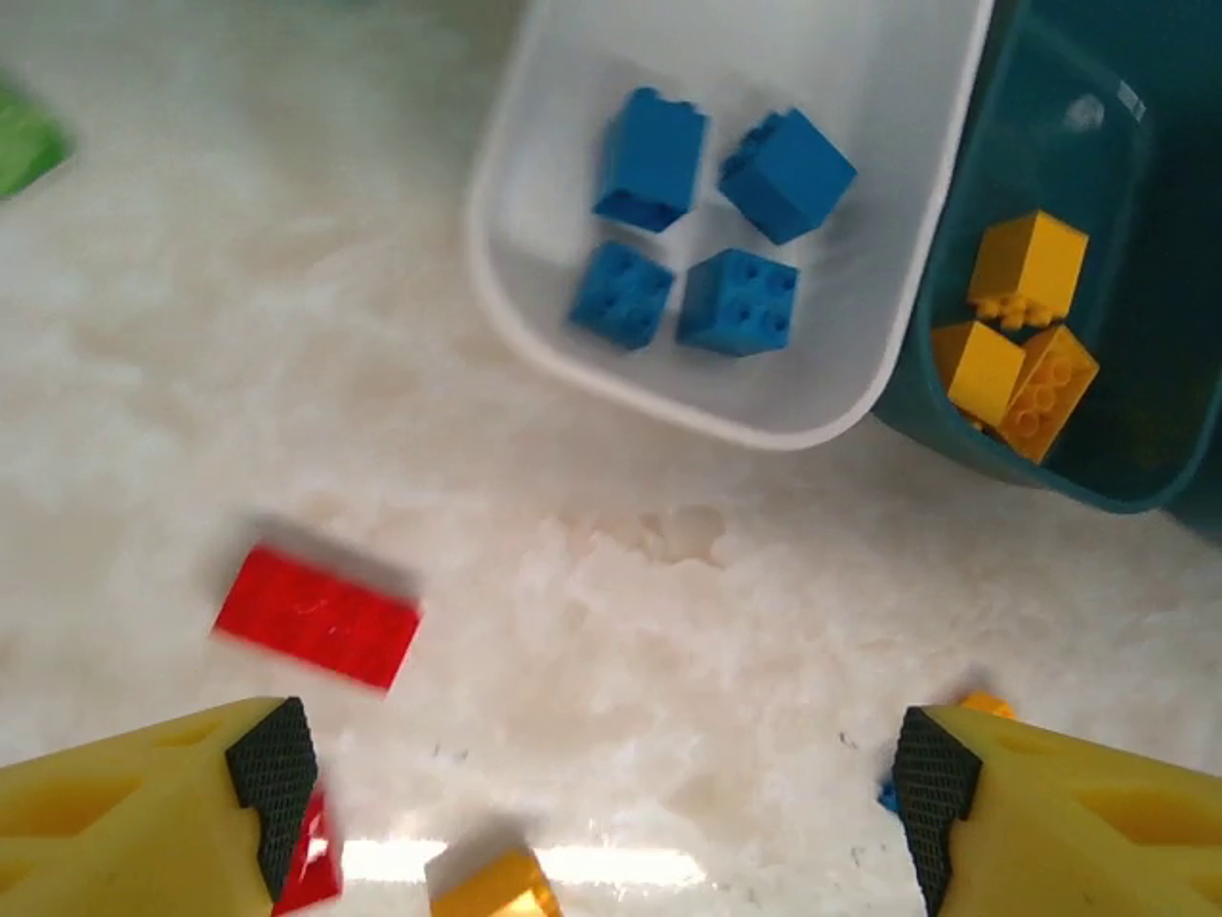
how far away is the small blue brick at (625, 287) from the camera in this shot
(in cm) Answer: The camera is 29 centimetres from the small blue brick at (625, 287).
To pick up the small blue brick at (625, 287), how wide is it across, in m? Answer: Somewhere near 0.03 metres.
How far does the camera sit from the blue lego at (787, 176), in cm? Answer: Roughly 30 centimetres from the viewpoint.
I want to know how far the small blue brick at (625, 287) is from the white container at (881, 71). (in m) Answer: About 0.16 metres.
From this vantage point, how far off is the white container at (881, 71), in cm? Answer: Roughly 33 centimetres.
